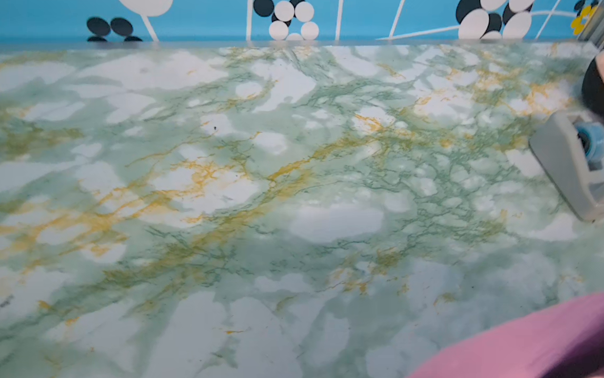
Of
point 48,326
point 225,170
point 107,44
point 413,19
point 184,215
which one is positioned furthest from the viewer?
point 413,19

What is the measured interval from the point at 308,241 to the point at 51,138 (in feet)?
0.765

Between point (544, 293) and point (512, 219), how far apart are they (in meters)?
0.077

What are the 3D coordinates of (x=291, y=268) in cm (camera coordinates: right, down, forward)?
(-0.5, 6.0, 29.5)

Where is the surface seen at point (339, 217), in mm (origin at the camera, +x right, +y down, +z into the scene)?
(37, 24, 323)

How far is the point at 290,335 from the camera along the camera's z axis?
265mm

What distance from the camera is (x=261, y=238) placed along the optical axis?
310mm

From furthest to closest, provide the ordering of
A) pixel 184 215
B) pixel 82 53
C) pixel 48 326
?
pixel 82 53, pixel 184 215, pixel 48 326

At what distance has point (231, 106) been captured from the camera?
397 mm

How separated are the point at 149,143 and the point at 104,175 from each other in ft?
0.146

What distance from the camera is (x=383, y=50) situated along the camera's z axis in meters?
0.474

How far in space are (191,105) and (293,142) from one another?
0.106 metres

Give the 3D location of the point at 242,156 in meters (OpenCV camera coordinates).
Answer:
(-0.051, -0.028, 0.358)

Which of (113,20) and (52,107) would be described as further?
(113,20)

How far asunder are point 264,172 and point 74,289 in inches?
6.20

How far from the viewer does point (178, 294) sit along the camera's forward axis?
284 millimetres

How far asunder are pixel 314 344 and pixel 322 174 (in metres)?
0.151

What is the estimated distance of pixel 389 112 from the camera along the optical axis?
40.6 centimetres

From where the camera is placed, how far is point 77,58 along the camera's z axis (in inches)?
16.61

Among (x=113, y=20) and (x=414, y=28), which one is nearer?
(x=113, y=20)

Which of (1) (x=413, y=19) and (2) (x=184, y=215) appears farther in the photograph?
(1) (x=413, y=19)

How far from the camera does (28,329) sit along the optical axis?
271mm

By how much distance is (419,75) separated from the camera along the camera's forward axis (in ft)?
1.471
